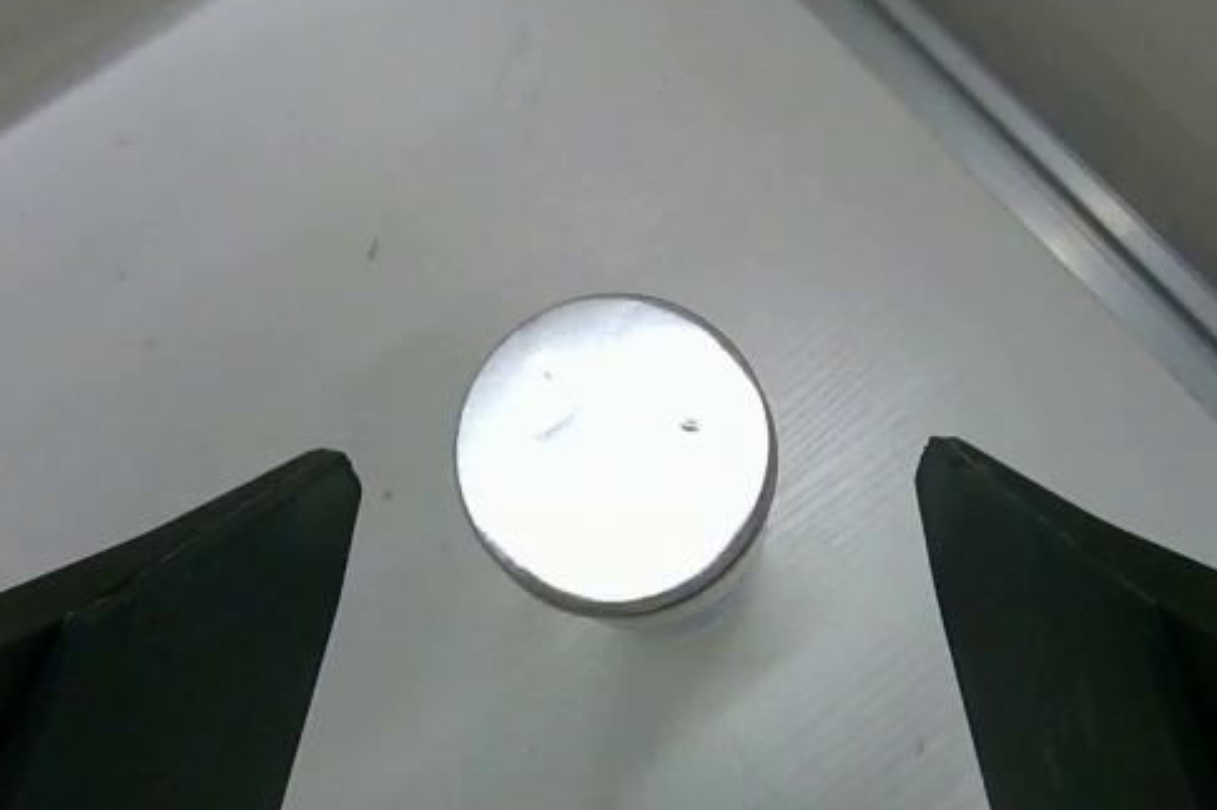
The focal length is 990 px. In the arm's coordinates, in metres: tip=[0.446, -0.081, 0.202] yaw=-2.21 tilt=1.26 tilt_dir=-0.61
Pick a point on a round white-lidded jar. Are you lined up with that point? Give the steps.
Round white-lidded jar: at (616, 432)
Spot straight below the gripper: (653, 503)
Gap right in the picture: about -0.006 m
Gap up in the picture: about 0.013 m
Picture right, in the arm's axes = (cos(yaw), sin(yaw)) = (cos(-2.21), sin(-2.21)) = (-0.597, -0.803)
Picture up, in the arm's axes = (-sin(yaw), cos(yaw)) = (0.803, -0.597)
Move = gap right * picture right + gap up * picture up = -0.006 * (-0.597, -0.803) + 0.013 * (0.803, -0.597) = (0.014, -0.003) m
Goal = tip + move = (0.446, -0.081) + (0.014, -0.003) = (0.460, -0.084) m
Length of the move = sqrt(0.014^2 + (-0.003)^2) = 0.014 m
Lined up (within 0.02 m)? 0.014 < 0.02, so yes
